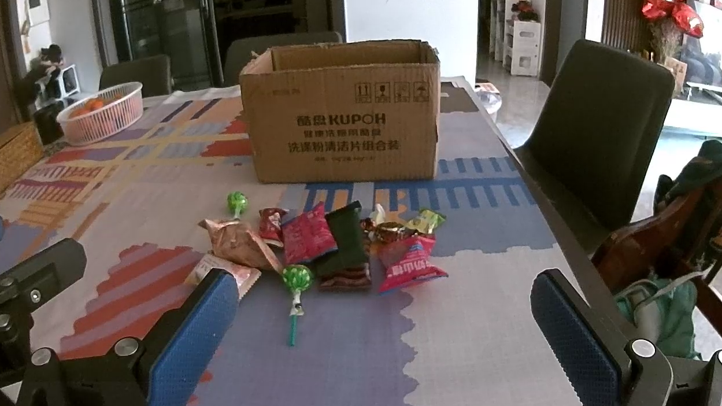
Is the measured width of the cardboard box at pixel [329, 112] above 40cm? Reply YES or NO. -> NO
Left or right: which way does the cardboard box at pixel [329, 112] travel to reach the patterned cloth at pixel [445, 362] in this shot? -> right
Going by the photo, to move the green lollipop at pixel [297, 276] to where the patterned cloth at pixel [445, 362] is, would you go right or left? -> right
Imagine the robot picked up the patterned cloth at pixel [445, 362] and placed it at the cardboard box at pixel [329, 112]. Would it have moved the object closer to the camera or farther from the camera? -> farther
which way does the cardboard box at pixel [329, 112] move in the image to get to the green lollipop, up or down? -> down
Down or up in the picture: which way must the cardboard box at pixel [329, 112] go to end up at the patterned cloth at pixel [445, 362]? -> down
